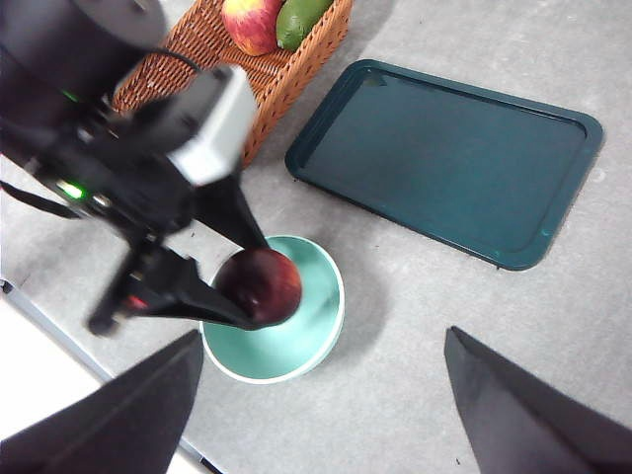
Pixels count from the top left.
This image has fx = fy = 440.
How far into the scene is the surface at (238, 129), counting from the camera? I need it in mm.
217 millimeters
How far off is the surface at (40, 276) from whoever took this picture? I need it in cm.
50.1 centimeters
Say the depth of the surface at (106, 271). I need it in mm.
479 millimeters
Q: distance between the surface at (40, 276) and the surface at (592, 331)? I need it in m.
0.542 meters
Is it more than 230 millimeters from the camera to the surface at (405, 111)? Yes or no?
yes
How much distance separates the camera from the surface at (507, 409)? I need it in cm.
8.8 centimeters
